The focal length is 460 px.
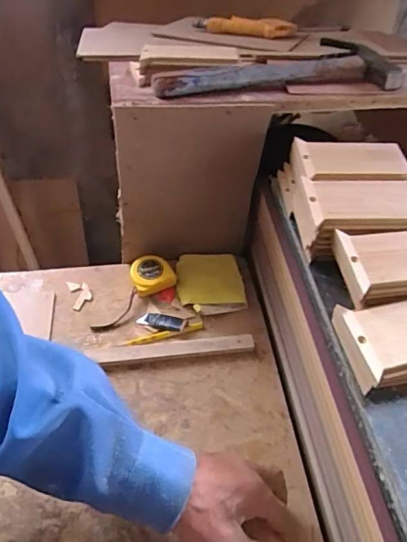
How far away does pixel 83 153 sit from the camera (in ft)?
4.124

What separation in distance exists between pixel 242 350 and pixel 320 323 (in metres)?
0.164

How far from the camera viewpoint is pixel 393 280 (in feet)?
1.335

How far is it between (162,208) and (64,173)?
83.6cm

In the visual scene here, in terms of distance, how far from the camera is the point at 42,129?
1203 millimetres

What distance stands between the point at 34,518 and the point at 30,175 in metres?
1.093

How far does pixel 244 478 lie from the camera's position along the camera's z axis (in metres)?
0.388

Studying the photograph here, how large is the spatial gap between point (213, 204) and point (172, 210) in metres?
0.055

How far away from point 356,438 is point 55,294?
423 mm

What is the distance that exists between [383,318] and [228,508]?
0.203 metres

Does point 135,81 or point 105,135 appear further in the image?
point 105,135

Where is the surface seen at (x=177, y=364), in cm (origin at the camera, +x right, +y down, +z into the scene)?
(-3.2, 11.5, 57.2)

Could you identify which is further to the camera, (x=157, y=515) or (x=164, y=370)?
(x=164, y=370)

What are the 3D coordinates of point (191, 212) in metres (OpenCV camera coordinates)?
(-0.016, -0.079, 0.613)

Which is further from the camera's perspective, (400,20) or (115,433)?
(400,20)

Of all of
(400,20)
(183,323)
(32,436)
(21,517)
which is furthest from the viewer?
(400,20)

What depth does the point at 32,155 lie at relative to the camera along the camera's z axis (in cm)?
129.4

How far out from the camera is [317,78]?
1.835ft

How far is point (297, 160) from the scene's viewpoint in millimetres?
515

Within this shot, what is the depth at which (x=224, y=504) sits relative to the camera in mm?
368

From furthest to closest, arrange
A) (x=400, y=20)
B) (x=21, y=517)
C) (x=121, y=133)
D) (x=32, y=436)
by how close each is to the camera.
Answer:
(x=400, y=20) > (x=121, y=133) > (x=21, y=517) > (x=32, y=436)

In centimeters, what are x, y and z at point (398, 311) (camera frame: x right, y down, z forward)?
(17.1, 3.6, 40.5)

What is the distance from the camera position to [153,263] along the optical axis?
0.643 meters
